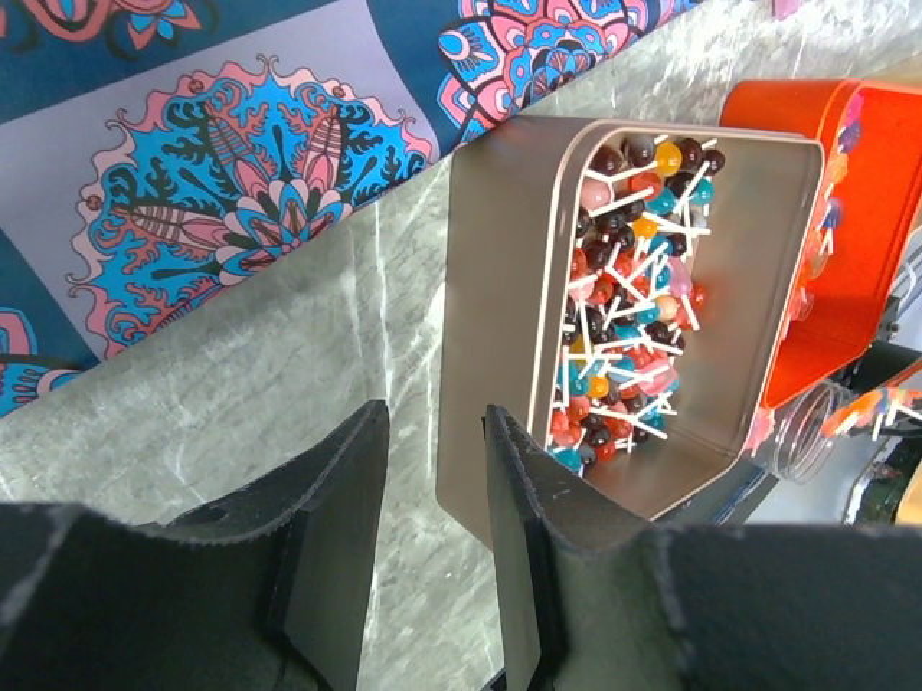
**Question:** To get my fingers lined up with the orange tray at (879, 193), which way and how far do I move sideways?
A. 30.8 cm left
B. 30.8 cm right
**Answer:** B

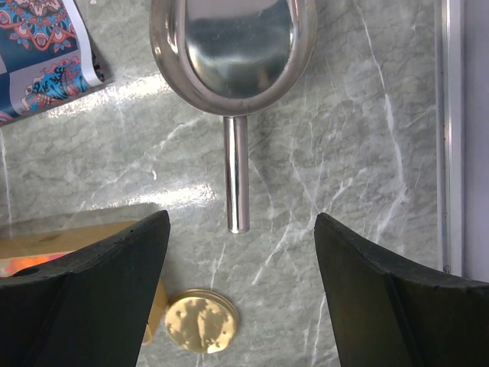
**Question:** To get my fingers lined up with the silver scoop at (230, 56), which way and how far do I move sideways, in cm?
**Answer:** 1.3 cm left

